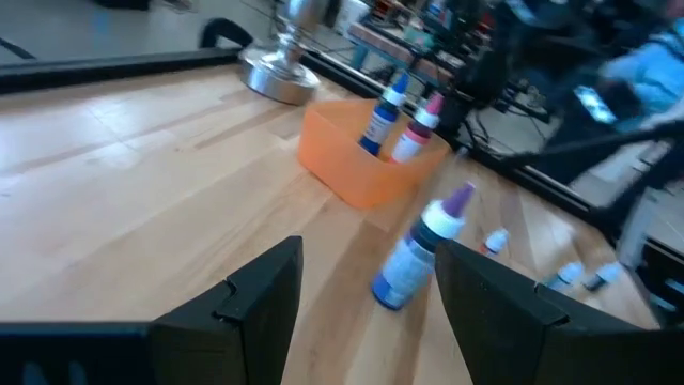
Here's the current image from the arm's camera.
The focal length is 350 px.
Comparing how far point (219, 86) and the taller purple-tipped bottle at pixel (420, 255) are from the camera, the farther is point (219, 86).
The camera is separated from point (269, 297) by 7 centimetres.
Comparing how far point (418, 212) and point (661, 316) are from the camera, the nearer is point (418, 212).
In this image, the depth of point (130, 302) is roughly 21 centimetres.
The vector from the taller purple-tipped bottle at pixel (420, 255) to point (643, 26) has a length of 32 centimetres.
